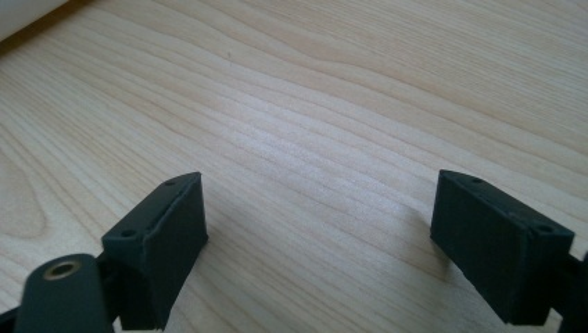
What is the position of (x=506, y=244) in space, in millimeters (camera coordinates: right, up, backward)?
(45, -16, -63)

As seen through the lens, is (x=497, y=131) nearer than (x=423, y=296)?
No

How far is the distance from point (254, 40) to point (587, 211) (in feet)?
0.512

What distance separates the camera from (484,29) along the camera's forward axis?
0.157m

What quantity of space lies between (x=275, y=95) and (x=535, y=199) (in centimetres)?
11.1

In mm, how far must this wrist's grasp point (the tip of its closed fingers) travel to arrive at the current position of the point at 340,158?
17

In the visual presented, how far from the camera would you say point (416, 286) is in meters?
0.097

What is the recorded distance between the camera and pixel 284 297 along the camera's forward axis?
0.095 metres

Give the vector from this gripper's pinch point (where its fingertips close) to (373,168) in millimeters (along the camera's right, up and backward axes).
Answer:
(23, 8, -5)

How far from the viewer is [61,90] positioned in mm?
137

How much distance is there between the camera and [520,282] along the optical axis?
61 mm

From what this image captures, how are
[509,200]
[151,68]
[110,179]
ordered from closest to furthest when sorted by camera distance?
[509,200] < [110,179] < [151,68]

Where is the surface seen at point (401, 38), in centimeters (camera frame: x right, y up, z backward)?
(5.6, 6.6, -15.4)

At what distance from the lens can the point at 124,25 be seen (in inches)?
6.27

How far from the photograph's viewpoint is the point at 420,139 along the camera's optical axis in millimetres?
124

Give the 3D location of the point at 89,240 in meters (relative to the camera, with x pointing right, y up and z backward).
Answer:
(-0.071, -0.026, -0.104)

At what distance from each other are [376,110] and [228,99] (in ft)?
0.216

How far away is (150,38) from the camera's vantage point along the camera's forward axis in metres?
0.155

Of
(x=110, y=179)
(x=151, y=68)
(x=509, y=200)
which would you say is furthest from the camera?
(x=151, y=68)

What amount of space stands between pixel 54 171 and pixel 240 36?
0.103m

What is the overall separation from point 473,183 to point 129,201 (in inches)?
4.46

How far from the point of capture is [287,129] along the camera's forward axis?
0.127 meters

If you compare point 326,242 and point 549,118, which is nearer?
point 326,242

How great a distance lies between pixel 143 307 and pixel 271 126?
83 millimetres

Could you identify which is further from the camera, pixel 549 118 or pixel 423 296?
pixel 549 118

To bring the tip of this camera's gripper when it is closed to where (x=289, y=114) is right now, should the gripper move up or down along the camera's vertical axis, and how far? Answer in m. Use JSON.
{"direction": "up", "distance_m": 0.031}

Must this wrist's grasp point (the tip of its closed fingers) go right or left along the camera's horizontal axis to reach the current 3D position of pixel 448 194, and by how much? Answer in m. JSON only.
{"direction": "right", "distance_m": 0.034}
